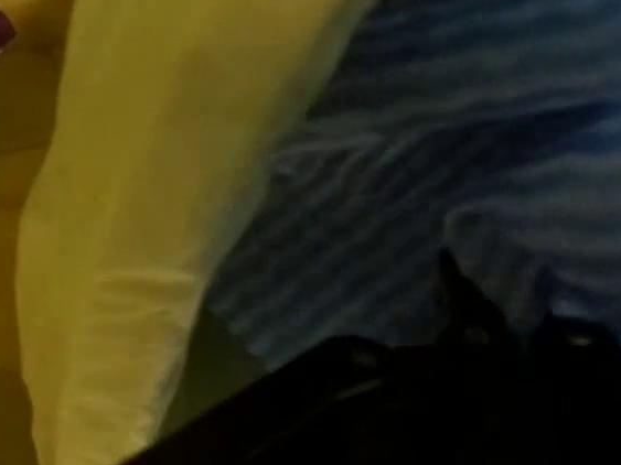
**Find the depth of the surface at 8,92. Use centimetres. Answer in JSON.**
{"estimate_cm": 31.0}

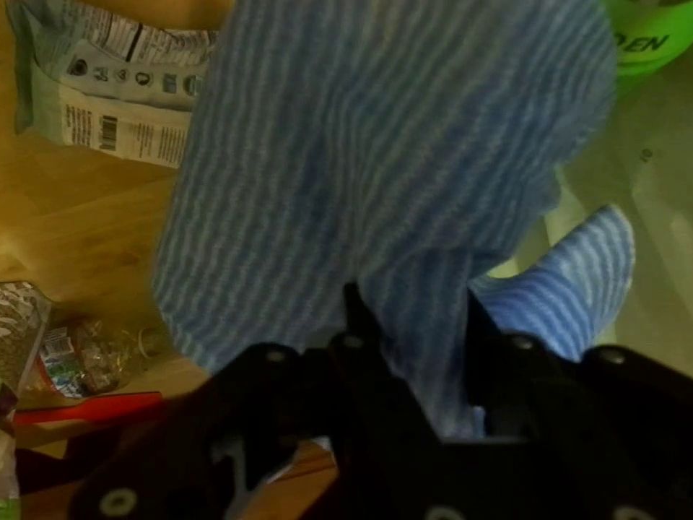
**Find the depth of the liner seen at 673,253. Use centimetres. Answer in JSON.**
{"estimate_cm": 25.6}

